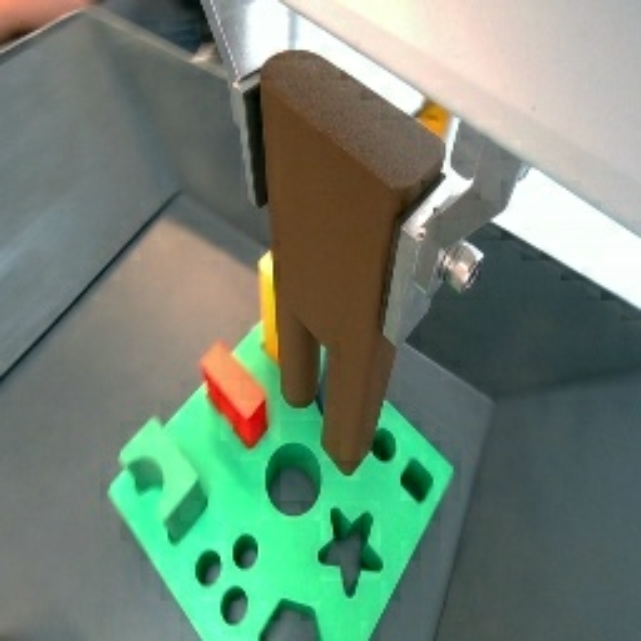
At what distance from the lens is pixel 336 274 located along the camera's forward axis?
0.460 feet

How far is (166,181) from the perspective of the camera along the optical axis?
0.575 meters

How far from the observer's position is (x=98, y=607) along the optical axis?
350mm

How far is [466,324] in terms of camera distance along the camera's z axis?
44.6cm

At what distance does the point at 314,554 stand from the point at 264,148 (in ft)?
0.898

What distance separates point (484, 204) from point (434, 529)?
0.366 m

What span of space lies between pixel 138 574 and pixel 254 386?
0.579 feet

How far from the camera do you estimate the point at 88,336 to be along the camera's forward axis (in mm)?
471

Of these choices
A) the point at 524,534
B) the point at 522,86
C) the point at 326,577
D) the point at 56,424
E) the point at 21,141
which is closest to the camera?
the point at 522,86

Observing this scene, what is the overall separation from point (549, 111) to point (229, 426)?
14.03 inches

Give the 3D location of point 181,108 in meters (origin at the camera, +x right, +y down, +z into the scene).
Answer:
(-0.176, -0.213, 0.520)

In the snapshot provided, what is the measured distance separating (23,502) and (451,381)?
0.474m

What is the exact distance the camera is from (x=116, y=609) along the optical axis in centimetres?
35.0

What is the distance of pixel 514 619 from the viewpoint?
1.048 ft

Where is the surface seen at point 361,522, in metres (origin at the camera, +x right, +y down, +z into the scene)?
(0.046, 0.143, 0.368)

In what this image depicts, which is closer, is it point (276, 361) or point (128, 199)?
point (276, 361)

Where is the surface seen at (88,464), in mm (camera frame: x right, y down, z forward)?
(-234, 113, 405)

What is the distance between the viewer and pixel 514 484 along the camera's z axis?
15.28 inches

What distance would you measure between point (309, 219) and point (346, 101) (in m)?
0.033

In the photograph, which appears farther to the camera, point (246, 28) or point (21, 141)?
point (21, 141)

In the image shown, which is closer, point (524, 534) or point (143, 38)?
point (524, 534)

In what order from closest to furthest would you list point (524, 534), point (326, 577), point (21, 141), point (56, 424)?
point (326, 577) → point (524, 534) → point (56, 424) → point (21, 141)

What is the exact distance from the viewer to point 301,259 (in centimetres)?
15.4
